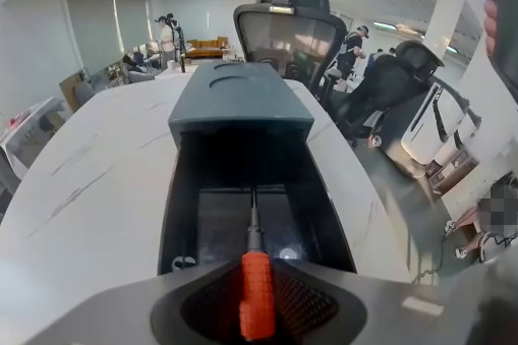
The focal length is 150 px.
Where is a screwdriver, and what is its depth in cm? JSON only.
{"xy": [256, 293], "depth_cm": 8.9}
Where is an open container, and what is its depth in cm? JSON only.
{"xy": [185, 202], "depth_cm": 13.6}
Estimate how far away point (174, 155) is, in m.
0.202
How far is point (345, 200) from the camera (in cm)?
17.7
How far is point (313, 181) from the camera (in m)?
0.141
